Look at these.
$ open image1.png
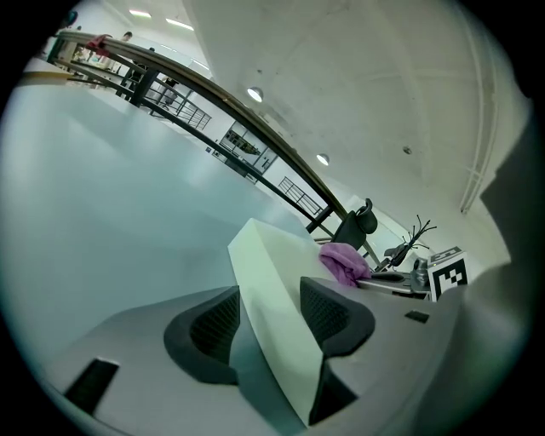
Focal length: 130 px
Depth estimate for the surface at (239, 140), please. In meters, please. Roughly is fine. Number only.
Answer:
5.8
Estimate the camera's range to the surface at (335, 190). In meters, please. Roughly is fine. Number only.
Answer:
4.8
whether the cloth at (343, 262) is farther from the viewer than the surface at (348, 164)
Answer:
Nope
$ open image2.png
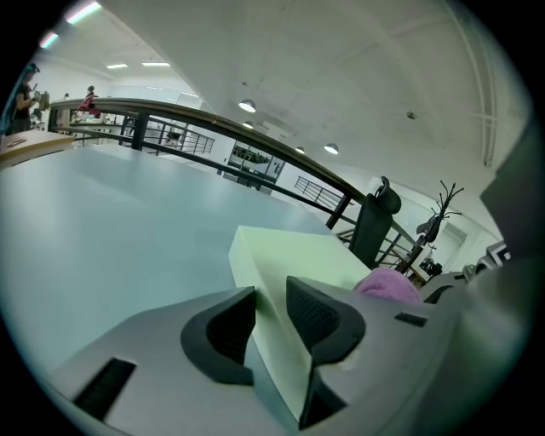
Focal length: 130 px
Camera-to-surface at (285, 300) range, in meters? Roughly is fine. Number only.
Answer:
0.1
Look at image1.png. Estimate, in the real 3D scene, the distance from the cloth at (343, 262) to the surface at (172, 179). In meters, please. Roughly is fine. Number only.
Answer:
0.3
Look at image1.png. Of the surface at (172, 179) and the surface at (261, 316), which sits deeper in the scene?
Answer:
surface at (172, 179)
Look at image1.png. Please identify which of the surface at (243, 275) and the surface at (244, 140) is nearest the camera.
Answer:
surface at (243, 275)
